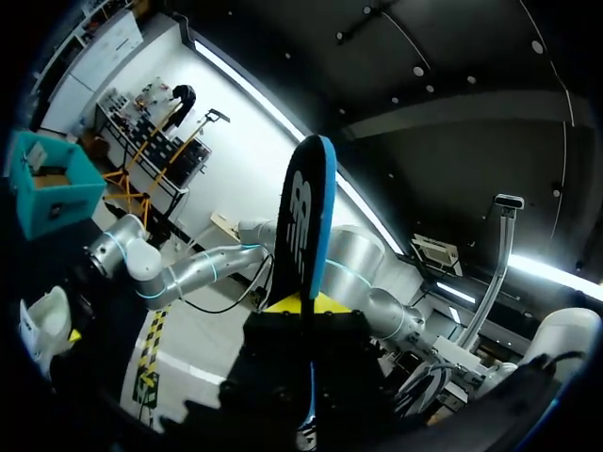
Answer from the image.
Input: Distance of the spot at (322, 126) from the lens, in feet? A rough figure will do. Answer in JSON.
Output: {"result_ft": 10}
Input: Of the spot at (241, 104) and the spot at (416, 369), which one is farther from the camera? Answer in JSON.
Output: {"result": "spot at (241, 104)"}
Input: Any idea how far the spot at (388, 243) is from the spot at (192, 79), in feet? A rough figure will do. Answer in JSON.
Output: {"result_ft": 17}
